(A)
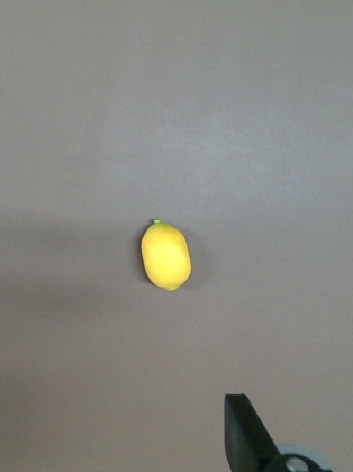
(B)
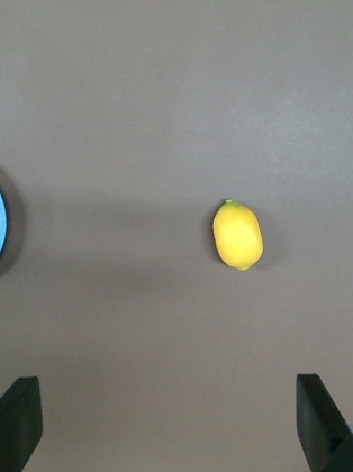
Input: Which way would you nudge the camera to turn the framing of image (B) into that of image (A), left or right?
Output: Right
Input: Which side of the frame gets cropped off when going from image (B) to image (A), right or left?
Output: Left
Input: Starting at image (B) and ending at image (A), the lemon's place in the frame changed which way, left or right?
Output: Left
